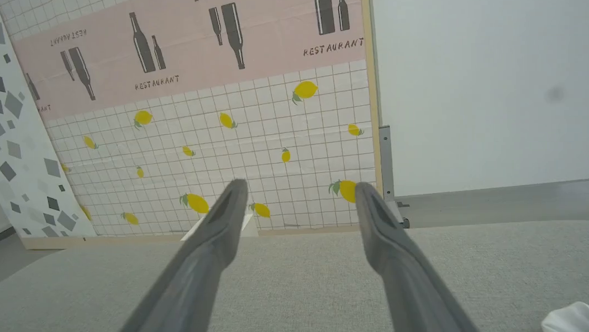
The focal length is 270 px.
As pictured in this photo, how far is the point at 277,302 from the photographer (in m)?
0.316

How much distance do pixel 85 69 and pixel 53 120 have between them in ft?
0.957

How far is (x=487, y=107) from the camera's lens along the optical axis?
0.917m

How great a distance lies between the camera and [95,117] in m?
1.006

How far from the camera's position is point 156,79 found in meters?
0.912

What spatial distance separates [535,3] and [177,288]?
3.852 feet

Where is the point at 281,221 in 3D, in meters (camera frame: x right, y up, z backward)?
(-0.046, -0.206, -1.017)

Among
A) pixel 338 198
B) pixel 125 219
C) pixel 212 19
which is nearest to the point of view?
pixel 212 19

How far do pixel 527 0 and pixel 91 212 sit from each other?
180.4 centimetres

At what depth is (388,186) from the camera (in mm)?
1056

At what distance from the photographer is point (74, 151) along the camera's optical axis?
42.66 inches

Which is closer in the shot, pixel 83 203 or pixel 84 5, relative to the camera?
pixel 84 5

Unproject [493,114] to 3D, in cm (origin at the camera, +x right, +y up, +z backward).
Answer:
(67.7, 17.6, -92.1)

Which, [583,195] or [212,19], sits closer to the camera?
[212,19]

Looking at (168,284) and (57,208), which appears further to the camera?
(57,208)

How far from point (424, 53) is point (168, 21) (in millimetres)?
832

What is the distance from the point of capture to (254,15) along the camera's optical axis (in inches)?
31.14

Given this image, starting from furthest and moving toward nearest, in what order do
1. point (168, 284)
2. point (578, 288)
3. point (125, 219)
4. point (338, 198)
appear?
point (125, 219), point (338, 198), point (578, 288), point (168, 284)

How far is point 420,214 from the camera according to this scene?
104.9 cm

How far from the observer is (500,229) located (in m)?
0.390

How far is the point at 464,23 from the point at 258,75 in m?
0.672

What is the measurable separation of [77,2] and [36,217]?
1.047 meters

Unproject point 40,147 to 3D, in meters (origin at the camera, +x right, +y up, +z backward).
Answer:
(-1.076, 0.078, -1.106)
